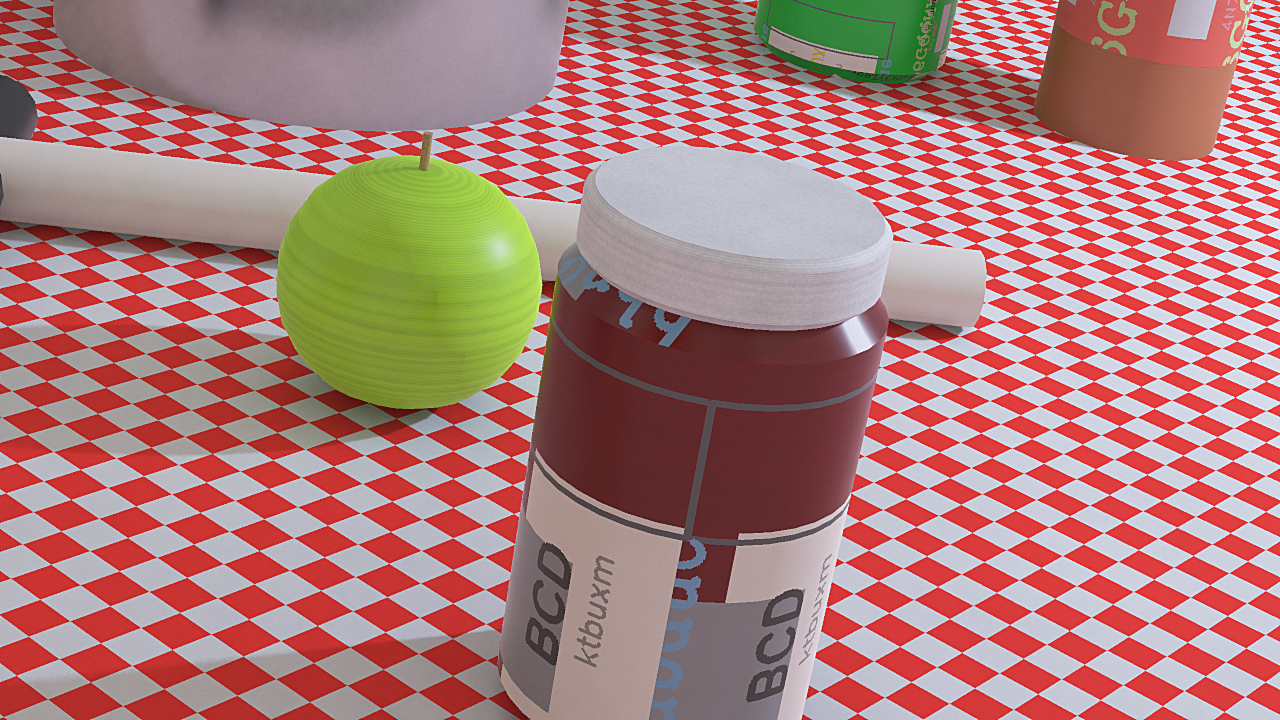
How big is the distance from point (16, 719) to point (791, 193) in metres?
0.192

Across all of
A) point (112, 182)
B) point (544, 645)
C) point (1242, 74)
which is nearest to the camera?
point (544, 645)

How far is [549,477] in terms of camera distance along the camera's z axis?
47.4 cm

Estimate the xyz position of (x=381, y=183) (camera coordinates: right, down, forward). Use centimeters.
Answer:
(-6.7, -4.6, 60.1)

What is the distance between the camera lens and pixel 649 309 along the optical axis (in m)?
0.449

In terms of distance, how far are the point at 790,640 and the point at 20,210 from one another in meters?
0.315

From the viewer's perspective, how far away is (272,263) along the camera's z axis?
70.3cm

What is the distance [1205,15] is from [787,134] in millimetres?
174

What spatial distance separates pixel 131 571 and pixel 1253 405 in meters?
0.364

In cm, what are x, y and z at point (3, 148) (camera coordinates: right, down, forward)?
(-18.9, -6.3, 68.6)

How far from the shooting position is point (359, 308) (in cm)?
59.0

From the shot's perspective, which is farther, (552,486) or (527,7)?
(527,7)

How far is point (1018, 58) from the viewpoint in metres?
1.038

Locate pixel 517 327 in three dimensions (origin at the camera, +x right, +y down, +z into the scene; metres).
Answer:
(-0.032, -0.009, 0.609)

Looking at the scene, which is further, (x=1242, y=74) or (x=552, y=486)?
(x=1242, y=74)

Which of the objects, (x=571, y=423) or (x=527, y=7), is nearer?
(x=571, y=423)

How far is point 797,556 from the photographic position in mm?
471

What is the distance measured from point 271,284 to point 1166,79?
1.325 ft

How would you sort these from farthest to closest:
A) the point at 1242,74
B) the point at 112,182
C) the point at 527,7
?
1. the point at 1242,74
2. the point at 527,7
3. the point at 112,182

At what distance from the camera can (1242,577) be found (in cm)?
61.5

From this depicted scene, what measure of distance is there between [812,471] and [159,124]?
1.316 feet

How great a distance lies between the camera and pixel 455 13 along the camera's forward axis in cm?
81.5

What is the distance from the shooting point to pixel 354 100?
32.05 inches
